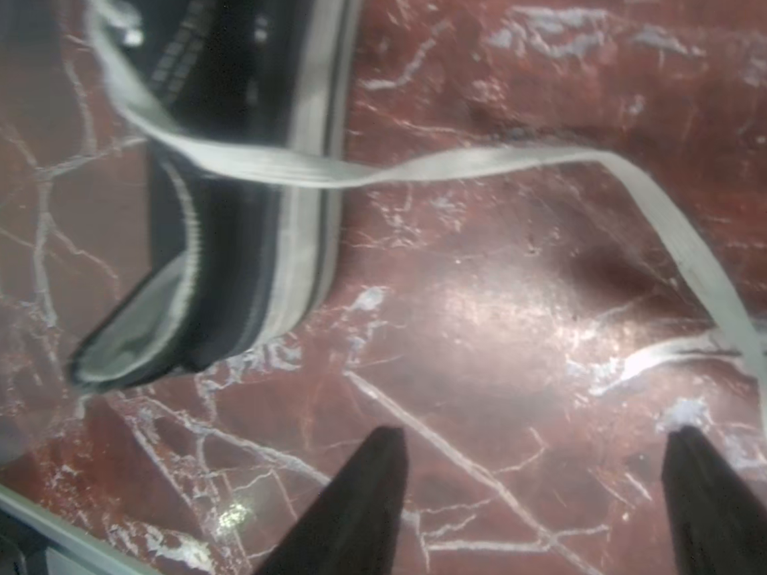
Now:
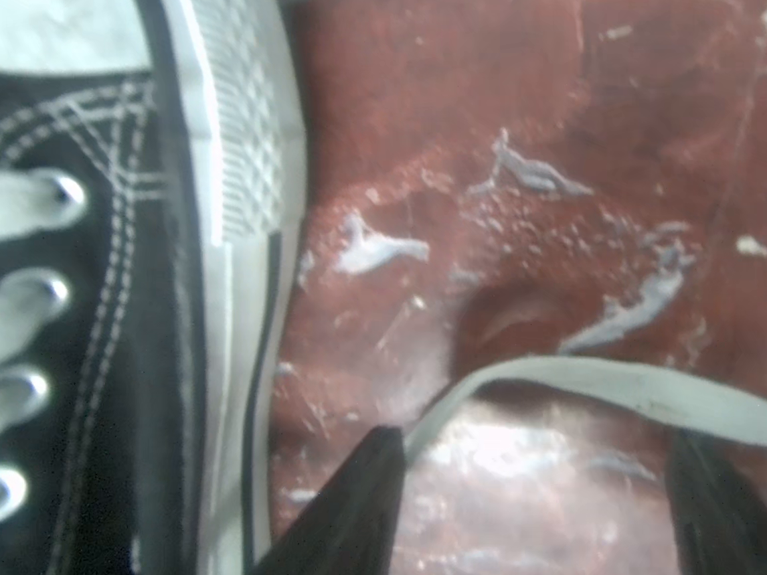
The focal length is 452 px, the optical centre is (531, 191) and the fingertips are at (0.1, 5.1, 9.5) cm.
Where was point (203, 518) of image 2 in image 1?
[302, 61]
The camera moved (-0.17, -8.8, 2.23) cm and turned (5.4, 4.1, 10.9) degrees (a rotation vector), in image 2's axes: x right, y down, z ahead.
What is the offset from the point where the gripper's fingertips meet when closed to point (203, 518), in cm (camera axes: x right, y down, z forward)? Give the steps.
Same point in image 1: (302, 61)
Lens distortion: small, but non-square pixels can throw off triangulation
Depth: about 10.7 cm
Right of the camera: about -7.8 cm
Down from the camera: about 7.2 cm
Offset = (right, down, depth) - fingertips = (-7.8, 7.2, 10.7) - (0.1, 5.1, 9.5) = (-7.9, 2.1, 1.2) cm
Between the fingers? no
